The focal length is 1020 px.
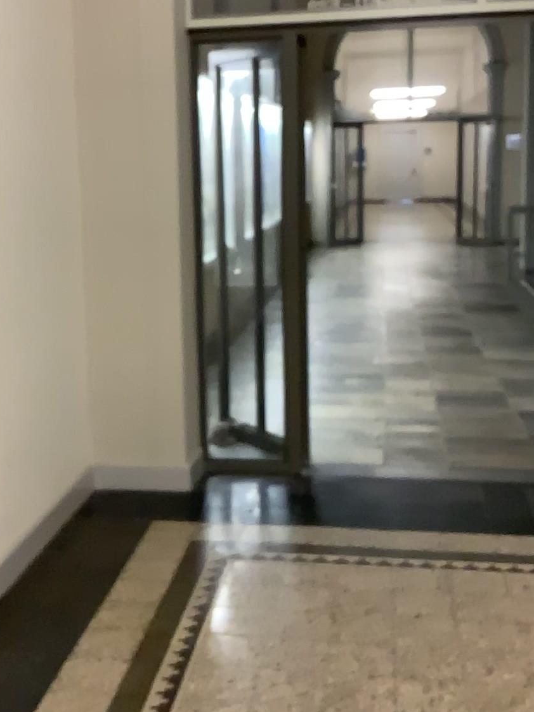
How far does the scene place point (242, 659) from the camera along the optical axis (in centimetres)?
321

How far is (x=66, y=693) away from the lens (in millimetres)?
2996

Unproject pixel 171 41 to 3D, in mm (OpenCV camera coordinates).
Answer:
(-420, -1388, 4418)

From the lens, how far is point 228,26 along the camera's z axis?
467cm

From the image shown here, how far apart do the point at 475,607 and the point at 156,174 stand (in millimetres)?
2253

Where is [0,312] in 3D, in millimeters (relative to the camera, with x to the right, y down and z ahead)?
(-1000, -162, 3776)

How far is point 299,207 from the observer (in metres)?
4.86

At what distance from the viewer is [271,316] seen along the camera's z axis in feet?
16.3

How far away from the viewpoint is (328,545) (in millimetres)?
4115

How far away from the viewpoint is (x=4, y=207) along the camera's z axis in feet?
12.5

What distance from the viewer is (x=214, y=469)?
4.93m

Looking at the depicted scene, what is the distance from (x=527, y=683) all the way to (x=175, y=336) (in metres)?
2.22

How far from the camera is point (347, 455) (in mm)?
4958

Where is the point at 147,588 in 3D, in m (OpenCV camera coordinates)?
(-0.43, 0.84, 3.73)

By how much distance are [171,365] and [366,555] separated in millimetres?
1276
